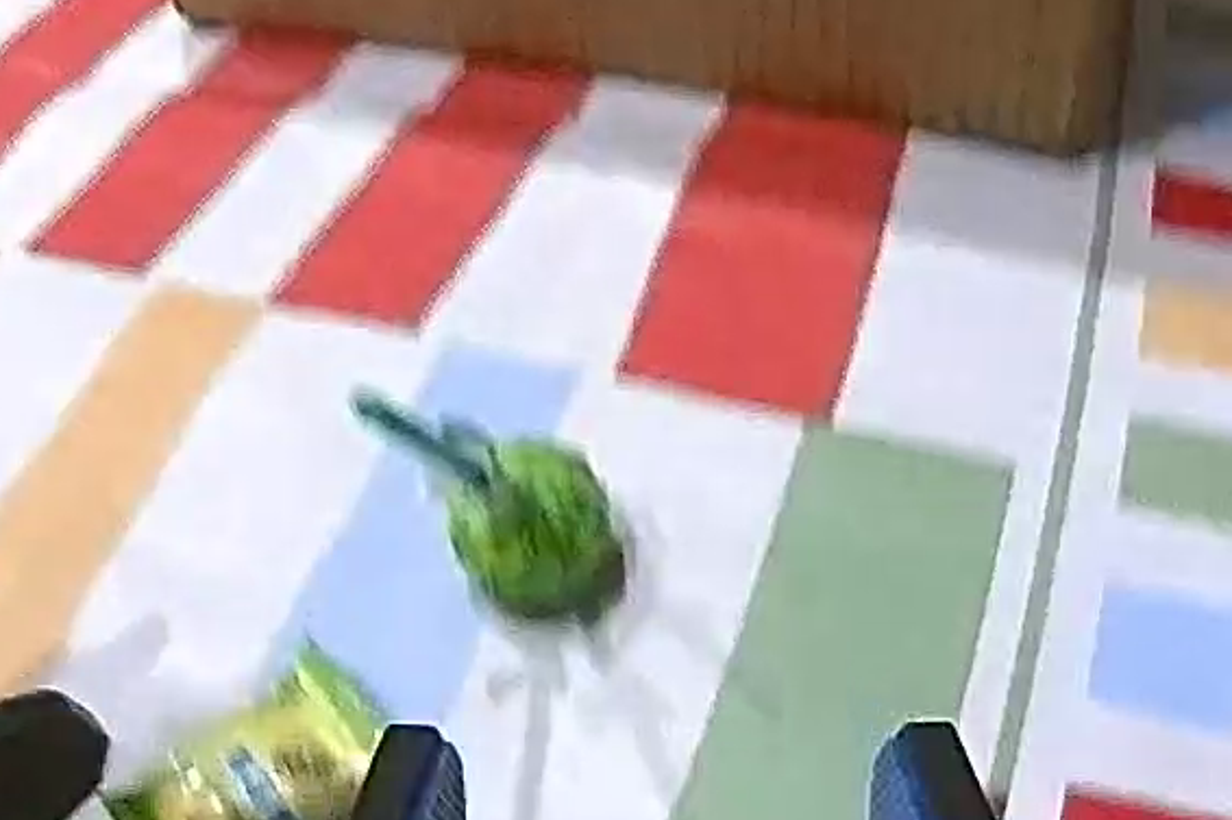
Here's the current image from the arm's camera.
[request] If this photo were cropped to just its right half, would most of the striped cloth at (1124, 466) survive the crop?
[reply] yes
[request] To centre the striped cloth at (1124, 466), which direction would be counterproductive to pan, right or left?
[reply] left
